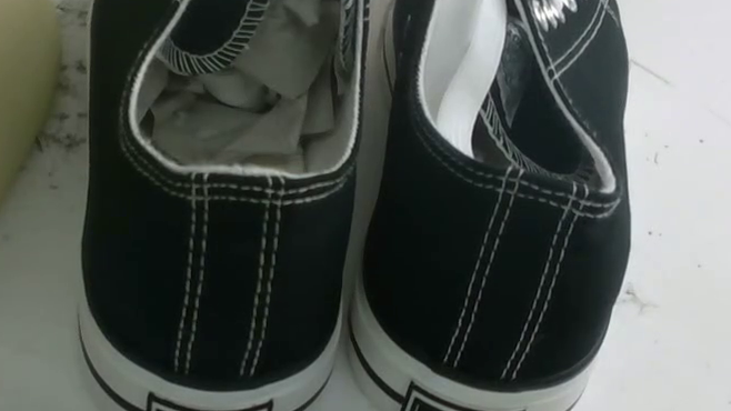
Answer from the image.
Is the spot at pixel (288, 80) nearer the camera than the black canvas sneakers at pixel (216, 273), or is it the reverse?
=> The black canvas sneakers at pixel (216, 273).
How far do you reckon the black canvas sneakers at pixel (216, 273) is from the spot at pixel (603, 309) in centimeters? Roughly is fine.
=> Around 10 centimetres.
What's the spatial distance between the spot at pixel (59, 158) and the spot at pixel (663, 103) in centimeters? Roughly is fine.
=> Around 24 centimetres.
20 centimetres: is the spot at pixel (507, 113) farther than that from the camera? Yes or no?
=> Yes.
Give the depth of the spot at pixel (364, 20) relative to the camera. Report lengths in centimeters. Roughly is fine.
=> Around 28 centimetres.
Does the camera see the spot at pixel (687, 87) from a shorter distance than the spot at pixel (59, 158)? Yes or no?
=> No.
